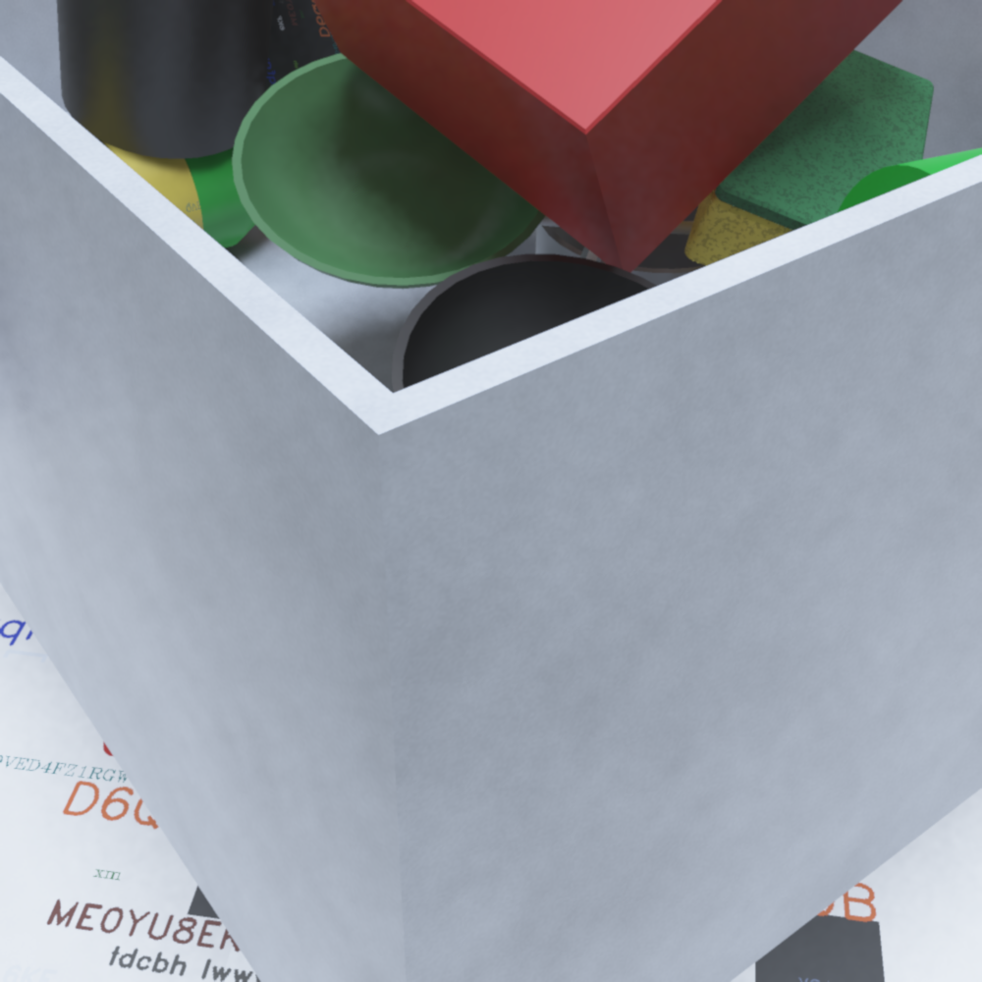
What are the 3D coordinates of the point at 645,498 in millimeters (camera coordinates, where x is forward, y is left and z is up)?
(189, -22, -1)

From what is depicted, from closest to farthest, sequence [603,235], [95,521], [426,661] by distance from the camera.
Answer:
[426,661]
[95,521]
[603,235]

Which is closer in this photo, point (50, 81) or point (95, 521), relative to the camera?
point (95, 521)

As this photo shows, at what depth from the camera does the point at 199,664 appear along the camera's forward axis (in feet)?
0.844

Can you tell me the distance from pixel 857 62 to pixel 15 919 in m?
0.393

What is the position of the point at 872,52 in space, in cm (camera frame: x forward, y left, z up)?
(55.0, -16.1, 18.5)

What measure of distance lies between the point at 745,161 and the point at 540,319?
8.8cm

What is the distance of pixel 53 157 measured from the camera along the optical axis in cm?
20.9

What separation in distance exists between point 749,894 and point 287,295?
36.3cm

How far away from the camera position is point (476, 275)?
1.285 ft

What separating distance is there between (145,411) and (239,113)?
36.7 centimetres

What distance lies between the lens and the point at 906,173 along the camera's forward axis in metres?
0.363

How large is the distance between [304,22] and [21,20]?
0.202 meters

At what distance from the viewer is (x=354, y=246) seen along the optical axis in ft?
1.491

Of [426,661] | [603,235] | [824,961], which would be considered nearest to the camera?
[426,661]

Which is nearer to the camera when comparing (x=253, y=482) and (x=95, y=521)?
(x=253, y=482)

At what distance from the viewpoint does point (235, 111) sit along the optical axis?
0.550 metres

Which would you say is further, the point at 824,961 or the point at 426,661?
the point at 824,961

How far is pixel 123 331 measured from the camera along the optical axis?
21.4 cm

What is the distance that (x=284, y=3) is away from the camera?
1.895ft

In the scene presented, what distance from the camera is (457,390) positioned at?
15.5 cm

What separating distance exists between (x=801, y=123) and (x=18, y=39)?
0.449 metres

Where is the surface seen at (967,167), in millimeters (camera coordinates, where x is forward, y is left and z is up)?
(203, -74, 50)
